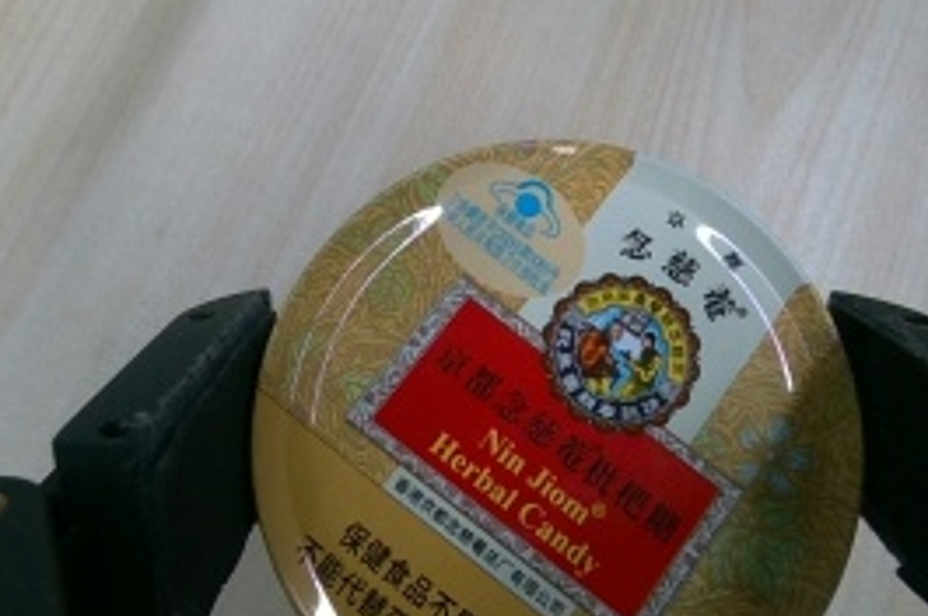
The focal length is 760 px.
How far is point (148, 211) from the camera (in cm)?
14.5
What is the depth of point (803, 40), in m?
0.165
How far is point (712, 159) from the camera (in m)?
0.157
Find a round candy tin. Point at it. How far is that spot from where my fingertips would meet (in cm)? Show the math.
Where the fingertips would meet: at (544, 341), depth ~ 11.4 cm
Round candy tin: at (558, 432), depth ~ 8.1 cm
Forward = object depth - fingertip depth = 8.1 - 11.4 = -3.3 cm
Right of the fingertips ~ -0.1 cm
Down from the fingertips ~ 0.8 cm
Straight-line distance = sqrt(forward**2 + right**2 + down**2) = sqrt((-3.3)**2 + (-0.1)**2 + 0.8**2) = 3.4 cm
